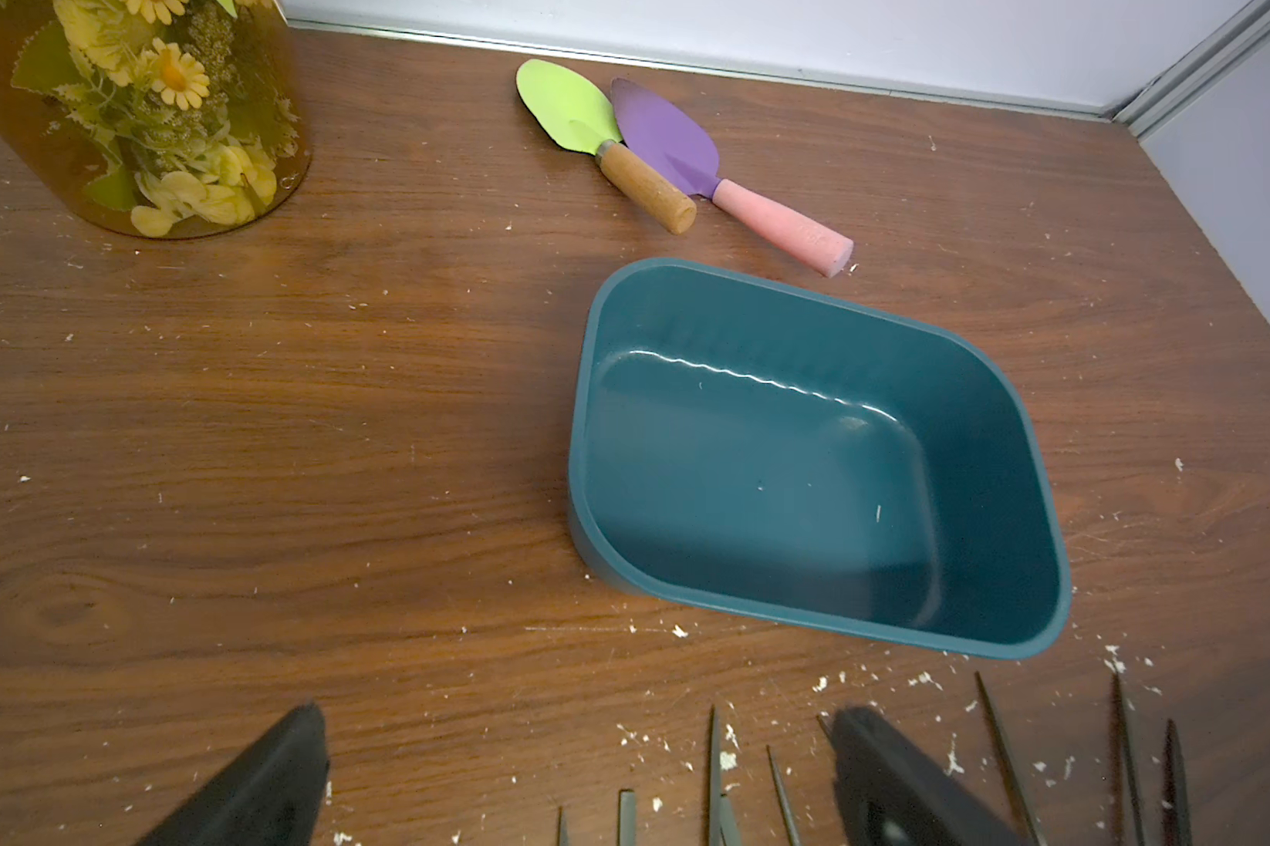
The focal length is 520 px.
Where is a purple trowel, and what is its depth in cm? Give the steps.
Location: (667, 137)
Endpoints: (612, 97), (839, 270)
Apparent span = sqrt((839 - 612)^2 + (270 - 97)^2) = 285 px
True span: about 20.8 cm
Distance from the camera = focal length * true span / apparent span = 520 * 20.8 / 285 = 38.0 cm
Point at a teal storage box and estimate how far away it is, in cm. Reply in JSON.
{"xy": [805, 468], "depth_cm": 31.2}
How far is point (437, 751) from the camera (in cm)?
22.7
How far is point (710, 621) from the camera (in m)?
0.271
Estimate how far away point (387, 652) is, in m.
0.238
